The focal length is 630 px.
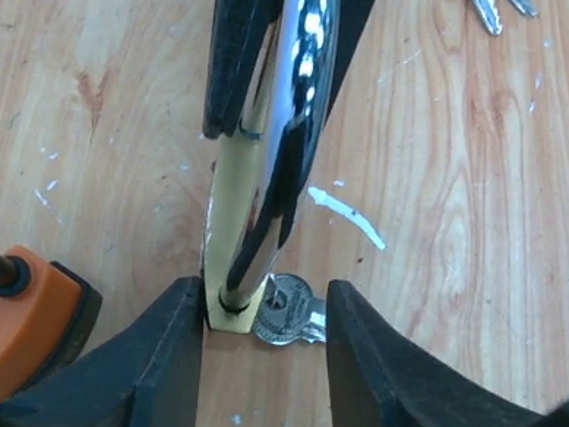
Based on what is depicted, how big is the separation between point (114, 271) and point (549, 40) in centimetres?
17.5

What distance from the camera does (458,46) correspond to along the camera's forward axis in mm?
231

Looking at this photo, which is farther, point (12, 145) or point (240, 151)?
point (12, 145)

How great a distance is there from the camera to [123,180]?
214mm

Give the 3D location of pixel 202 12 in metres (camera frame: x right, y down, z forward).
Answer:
(-0.031, -0.076, 0.237)

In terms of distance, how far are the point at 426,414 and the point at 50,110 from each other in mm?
193

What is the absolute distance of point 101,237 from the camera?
0.207 metres

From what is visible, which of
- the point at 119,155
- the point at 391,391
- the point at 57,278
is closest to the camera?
the point at 391,391

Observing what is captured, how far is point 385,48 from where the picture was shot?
0.231 m

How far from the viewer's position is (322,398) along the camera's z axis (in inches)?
7.47

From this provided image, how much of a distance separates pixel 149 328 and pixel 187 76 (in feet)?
0.456

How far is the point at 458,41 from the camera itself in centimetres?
23.2

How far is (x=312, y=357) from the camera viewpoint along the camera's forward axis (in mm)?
194

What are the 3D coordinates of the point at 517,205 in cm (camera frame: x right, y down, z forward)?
(7.7, -0.3, 21.0)

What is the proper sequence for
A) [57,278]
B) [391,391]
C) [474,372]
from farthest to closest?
[474,372] > [57,278] > [391,391]

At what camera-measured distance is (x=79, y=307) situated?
185 millimetres

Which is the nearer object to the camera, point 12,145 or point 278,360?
point 278,360

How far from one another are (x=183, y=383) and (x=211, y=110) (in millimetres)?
45

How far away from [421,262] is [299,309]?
0.043 metres

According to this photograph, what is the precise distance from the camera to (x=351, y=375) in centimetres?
10.3

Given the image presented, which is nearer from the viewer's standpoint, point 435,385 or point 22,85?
point 435,385

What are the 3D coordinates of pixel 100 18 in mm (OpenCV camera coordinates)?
(-70, -74, 237)

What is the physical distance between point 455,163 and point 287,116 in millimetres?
154
